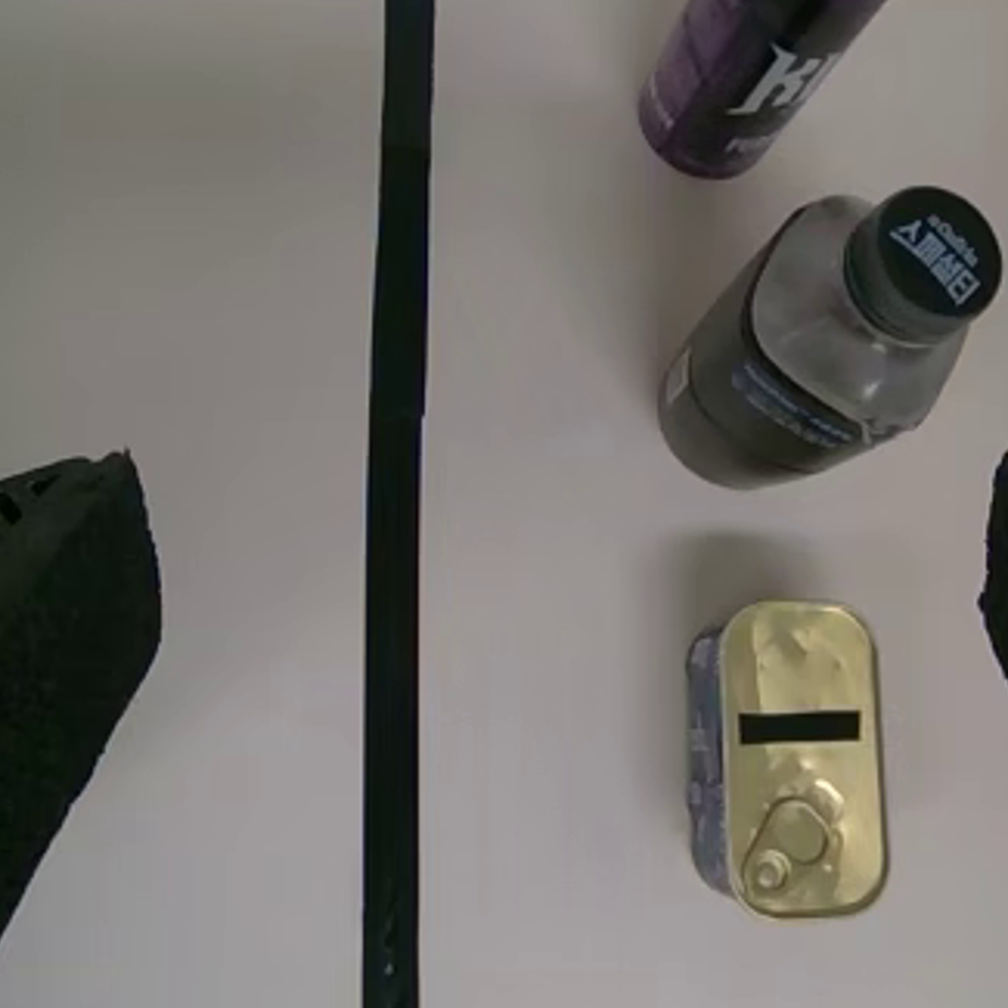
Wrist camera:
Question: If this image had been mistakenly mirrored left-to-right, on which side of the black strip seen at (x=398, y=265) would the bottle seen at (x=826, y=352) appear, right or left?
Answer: Left

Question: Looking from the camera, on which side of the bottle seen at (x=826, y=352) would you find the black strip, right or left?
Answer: Left

